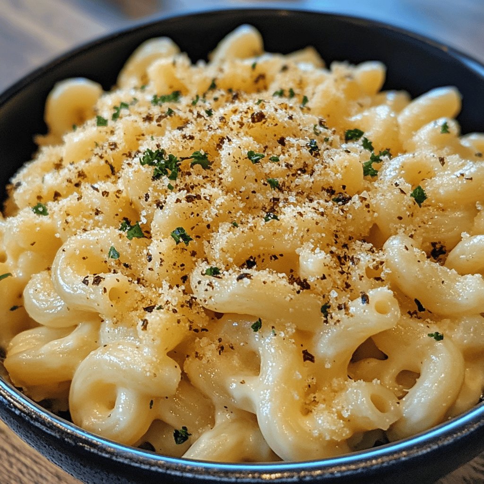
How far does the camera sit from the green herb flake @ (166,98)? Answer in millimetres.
274 mm

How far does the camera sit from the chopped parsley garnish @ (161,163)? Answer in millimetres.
237 mm

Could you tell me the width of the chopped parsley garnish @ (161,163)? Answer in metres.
0.008 m

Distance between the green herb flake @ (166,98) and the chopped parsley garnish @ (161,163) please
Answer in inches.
1.7 in

